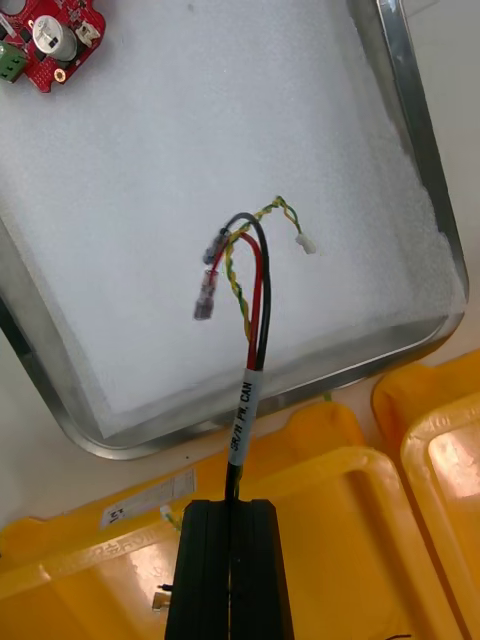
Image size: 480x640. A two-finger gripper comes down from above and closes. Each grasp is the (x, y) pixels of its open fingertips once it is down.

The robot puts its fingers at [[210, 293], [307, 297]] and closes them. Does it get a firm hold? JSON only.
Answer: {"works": true}

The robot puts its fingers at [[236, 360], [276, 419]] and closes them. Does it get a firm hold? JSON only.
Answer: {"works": false, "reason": "misses"}

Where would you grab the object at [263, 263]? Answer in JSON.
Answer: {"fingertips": [[224, 282], [295, 285]]}

